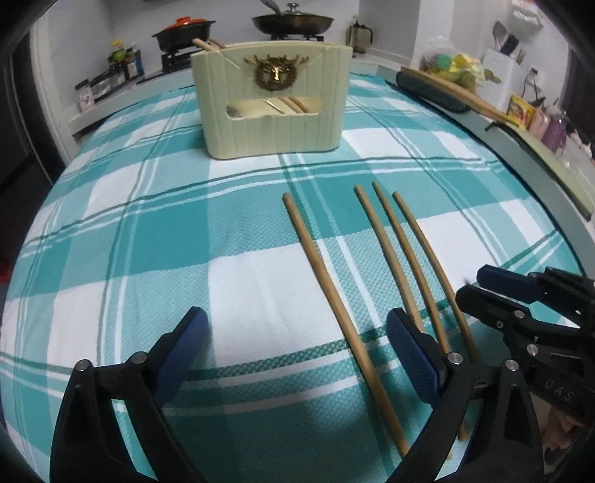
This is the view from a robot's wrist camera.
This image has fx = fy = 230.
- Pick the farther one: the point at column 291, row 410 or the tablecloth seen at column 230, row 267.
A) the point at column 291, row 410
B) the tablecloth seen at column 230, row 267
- B) the tablecloth seen at column 230, row 267
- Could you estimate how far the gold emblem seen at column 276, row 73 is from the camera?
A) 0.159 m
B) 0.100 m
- A) 0.159 m
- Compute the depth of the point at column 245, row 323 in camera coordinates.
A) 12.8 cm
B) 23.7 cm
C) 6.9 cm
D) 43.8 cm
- A) 12.8 cm
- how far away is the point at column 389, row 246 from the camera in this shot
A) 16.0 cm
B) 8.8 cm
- A) 16.0 cm
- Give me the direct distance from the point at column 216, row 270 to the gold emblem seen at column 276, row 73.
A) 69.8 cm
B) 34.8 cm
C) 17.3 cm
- C) 17.3 cm
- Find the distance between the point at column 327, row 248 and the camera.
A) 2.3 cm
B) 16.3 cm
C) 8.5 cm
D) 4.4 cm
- B) 16.3 cm
